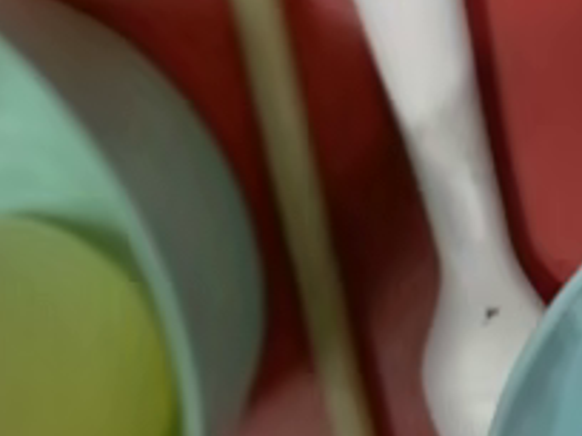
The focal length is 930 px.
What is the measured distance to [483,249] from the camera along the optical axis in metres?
0.152

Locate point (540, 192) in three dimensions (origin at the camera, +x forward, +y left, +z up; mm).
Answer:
(149, -41, 4)

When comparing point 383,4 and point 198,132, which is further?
point 198,132

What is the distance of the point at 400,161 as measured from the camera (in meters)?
0.157

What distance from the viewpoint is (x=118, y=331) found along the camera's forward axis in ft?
0.545

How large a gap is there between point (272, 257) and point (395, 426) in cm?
3.9

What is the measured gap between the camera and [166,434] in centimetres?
17.2

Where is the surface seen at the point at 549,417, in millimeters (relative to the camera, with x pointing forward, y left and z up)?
(128, -37, -29)

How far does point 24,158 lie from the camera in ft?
0.618

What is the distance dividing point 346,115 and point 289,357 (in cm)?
4.9

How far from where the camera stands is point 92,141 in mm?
133

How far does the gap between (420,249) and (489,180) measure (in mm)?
19

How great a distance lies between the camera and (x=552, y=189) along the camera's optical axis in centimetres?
14.8

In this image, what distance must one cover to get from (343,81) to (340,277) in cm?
3.5

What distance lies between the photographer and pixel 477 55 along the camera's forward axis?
0.147 m

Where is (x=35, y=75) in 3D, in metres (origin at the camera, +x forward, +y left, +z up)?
(0.130, 0.032, 0.018)

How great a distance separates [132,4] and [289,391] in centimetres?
7.6

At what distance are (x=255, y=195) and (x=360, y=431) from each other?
4.8 cm

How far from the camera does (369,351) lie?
0.561ft
